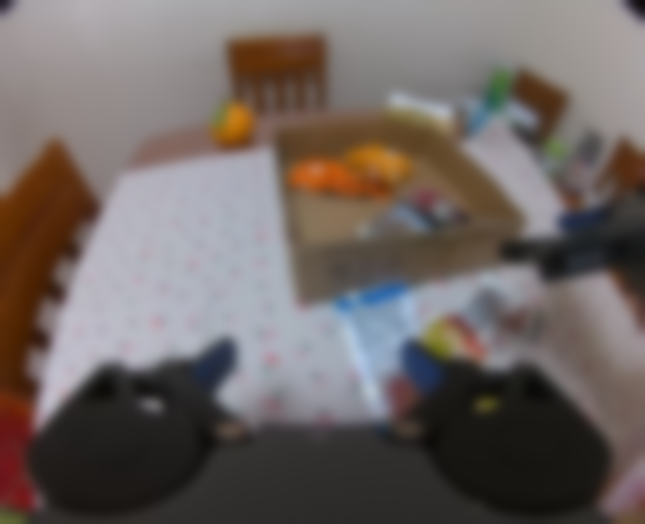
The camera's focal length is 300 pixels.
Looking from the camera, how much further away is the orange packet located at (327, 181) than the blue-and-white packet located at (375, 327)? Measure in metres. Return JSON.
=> {"estimate_m": 0.110}
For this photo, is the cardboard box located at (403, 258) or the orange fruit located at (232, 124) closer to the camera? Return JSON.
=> {"estimate": "cardboard box"}
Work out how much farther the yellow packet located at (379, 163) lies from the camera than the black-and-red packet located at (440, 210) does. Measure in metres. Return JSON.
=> {"estimate_m": 0.050}
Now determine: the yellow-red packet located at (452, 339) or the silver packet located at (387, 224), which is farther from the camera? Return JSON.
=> {"estimate": "silver packet"}
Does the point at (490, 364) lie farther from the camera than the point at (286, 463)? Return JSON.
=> {"estimate": true}
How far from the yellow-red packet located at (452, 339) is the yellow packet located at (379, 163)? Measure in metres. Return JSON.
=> {"estimate_m": 0.248}
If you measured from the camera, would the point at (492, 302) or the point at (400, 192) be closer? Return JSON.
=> {"estimate": "point at (492, 302)"}
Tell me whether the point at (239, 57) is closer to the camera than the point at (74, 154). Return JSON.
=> {"estimate": true}
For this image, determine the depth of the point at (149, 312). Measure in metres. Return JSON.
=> {"estimate_m": 0.274}
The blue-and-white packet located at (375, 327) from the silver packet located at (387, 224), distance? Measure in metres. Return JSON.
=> {"estimate_m": 0.118}
